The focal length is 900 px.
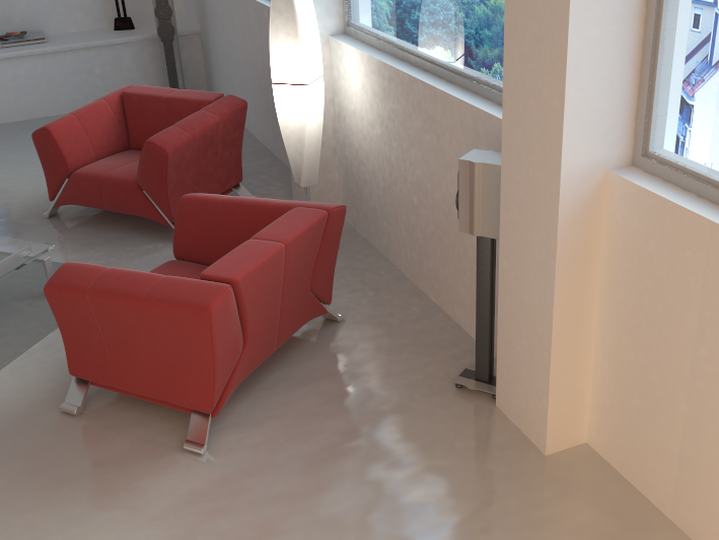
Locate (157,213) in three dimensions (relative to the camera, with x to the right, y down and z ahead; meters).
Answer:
(-1.30, -0.36, 5.78)

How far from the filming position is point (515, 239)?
3543 millimetres

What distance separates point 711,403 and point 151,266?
3.56 meters

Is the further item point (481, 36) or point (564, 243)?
point (481, 36)

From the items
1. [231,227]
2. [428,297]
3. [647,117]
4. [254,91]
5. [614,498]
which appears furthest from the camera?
[254,91]

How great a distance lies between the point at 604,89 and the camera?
308 cm

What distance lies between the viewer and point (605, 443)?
142 inches

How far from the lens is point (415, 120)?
4.66 m

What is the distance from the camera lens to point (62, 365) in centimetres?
452

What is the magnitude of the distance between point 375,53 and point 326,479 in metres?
2.53

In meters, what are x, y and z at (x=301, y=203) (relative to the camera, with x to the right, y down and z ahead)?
(-0.28, -0.32, 4.38)

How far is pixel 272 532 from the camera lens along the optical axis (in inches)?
132

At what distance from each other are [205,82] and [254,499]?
6385 millimetres

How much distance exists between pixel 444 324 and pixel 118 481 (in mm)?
1859

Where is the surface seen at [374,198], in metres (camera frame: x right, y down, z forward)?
(0.09, -0.43, 5.43)

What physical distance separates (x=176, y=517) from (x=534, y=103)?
206cm

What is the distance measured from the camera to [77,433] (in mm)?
3986

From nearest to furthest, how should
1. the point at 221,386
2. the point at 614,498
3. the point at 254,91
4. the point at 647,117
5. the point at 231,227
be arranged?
the point at 647,117 → the point at 614,498 → the point at 221,386 → the point at 231,227 → the point at 254,91

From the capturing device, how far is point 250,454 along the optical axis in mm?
3794

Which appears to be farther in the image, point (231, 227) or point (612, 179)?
point (231, 227)

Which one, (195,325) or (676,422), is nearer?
(676,422)

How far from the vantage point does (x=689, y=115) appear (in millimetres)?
2971

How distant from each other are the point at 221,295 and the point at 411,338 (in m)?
1.33
